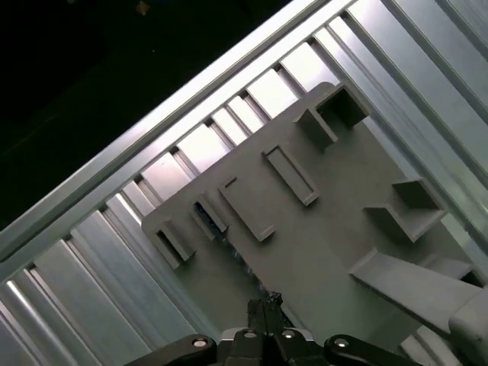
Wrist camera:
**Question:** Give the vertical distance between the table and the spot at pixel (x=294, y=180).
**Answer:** 1.5 cm

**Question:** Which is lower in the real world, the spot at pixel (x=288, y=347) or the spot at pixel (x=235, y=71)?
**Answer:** the spot at pixel (x=235, y=71)

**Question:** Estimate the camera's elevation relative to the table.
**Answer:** 26.1 cm

